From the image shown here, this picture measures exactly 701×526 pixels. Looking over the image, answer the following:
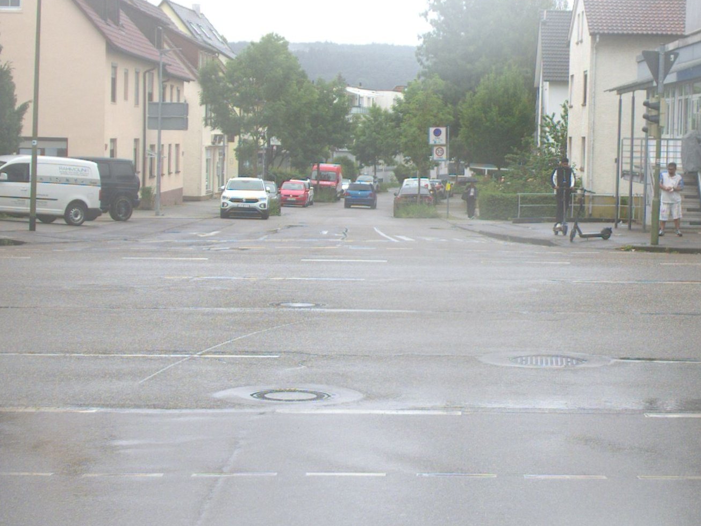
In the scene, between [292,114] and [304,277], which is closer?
[304,277]

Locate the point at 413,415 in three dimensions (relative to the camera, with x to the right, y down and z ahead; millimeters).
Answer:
(511, 1236, 15039)

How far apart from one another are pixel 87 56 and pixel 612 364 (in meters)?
52.3

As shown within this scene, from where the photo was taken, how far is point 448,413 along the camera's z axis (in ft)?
49.8

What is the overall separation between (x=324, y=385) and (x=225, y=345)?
9.90ft

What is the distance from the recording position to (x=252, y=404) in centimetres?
1552

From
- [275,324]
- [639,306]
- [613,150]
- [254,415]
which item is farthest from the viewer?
[613,150]

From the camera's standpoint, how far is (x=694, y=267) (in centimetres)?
3019

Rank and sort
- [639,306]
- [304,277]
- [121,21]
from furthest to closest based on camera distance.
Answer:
1. [121,21]
2. [304,277]
3. [639,306]

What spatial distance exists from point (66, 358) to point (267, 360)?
2.05m

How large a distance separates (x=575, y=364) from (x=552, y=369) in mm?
381

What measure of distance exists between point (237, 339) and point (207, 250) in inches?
557

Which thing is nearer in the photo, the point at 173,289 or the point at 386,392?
the point at 386,392

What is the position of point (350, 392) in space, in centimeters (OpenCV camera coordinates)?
(0, 113, 1624)

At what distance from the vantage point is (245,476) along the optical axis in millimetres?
11724

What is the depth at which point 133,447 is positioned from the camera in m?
13.1

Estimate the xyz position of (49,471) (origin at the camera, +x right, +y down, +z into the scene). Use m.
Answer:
(-1.98, 1.36, 12.10)

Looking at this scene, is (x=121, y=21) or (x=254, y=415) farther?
(x=121, y=21)

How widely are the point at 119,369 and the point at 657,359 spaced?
18.0 ft

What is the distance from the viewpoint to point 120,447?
13.1m

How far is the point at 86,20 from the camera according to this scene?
224ft

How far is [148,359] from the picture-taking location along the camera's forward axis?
18.6 meters

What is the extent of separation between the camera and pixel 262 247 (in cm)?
3568
